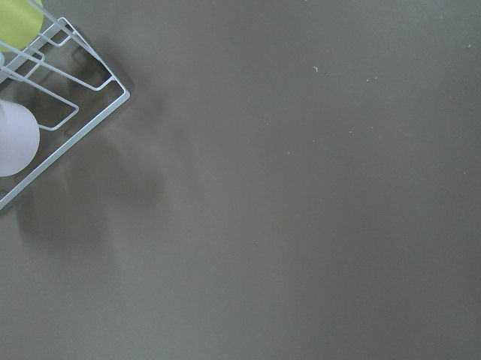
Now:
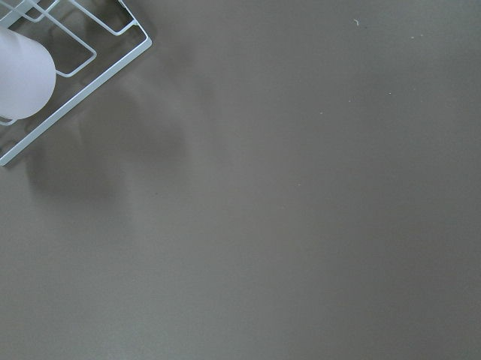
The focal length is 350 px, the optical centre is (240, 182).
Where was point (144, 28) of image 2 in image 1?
[122, 83]
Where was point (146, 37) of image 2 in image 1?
[124, 91]
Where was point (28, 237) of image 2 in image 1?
[19, 281]
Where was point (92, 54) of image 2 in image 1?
[74, 109]
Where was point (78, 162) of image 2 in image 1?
[65, 208]
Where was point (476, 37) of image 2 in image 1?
[426, 77]
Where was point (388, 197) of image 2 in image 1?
[354, 229]
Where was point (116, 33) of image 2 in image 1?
[96, 88]
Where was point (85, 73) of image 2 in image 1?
[69, 125]
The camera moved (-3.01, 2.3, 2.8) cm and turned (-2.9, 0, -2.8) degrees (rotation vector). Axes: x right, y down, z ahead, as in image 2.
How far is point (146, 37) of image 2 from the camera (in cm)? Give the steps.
In image 1: (124, 91)
Lens distortion: small
With the camera's turn undone = (124, 91) rotated by (2.9, 0, 2.8) degrees = (127, 66)
Shift in y = 66 - 37 = 29 px
Pixels from centre = 66 - 182 = -116 px
Depth = (focal length × move down - pixels from centre × move ahead) / shift = (350 × 2.3 - (-116) × 2.8) / 29 = (805 - (-324.8)) / 29 = 1129.8 / 29 = 39.0 cm
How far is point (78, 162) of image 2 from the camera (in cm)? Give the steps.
In image 1: (65, 208)
Lens distortion: small
With the camera's turn undone = (65, 208) rotated by (2.9, 0, 2.8) degrees = (65, 182)
Shift in y = 182 - 162 = 20 px
Pixels from centre = 182 - 182 = 0 px
Depth = (focal length × move down - pixels from centre × move ahead) / shift = (350 × 2.3 - 0 × 2.8) / 20 = (805 - 0) / 20 = 805 / 20 = 40.2 cm
